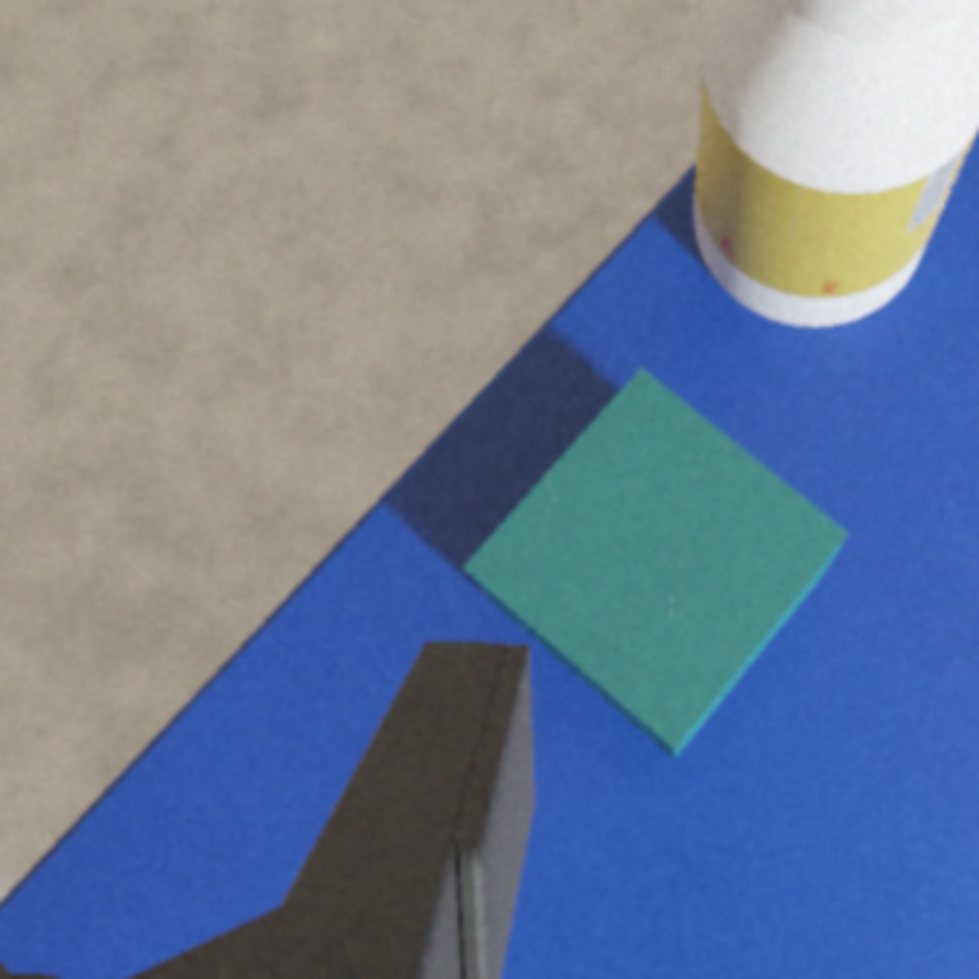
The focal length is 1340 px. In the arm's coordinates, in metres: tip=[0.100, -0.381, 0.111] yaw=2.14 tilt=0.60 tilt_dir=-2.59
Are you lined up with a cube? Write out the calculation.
Cube: pixel (657, 560)
Spot straight below the gripper: (736, 776)
Error right in the image ~ -0.015 m
Error up in the image ~ 0.032 m
Image right, in the arm's axes = (cos(yaw), sin(yaw)) = (cos(2.14), sin(2.14)) = (-0.539, 0.842)
Image up, in the arm's axes = (-sin(yaw), cos(yaw)) = (-0.842, -0.539)
Move = error right * image right + error up * image up = -0.015 * (-0.539, 0.842) + 0.032 * (-0.842, -0.539) = (-0.019, -0.030) m
New position = tip + move = (0.100, -0.381) + (-0.019, -0.030) = (0.081, -0.411) m
Distance to move = sqrt((-0.019)**2 + (-0.030)**2) = 0.036 m
Lined up (within 0.02 m)? 0.036 >= 0.02, so no
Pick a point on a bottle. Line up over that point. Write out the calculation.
Bottle: pixel (846, 62)
Spot straight below the gripper: (736, 776)
Error right in the image ~ 0.011 m
Error up in the image ~ 0.097 m
Image right, in the arm's axes = (cos(yaw), sin(yaw)) = (cos(2.14), sin(2.14)) = (-0.539, 0.842)
Image up, in the arm's axes = (-sin(yaw), cos(yaw)) = (-0.842, -0.539)
Move = error right * image right + error up * image up = 0.011 * (-0.539, 0.842) + 0.097 * (-0.842, -0.539) = (-0.088, -0.043) m
New position = tip + move = (0.100, -0.381) + (-0.088, -0.043) = (0.012, -0.424) m
Distance to move = sqrt((-0.088)**2 + (-0.043)**2) = 0.098 m
Already lined up (within 0.02 m)? 0.098 >= 0.02, so no
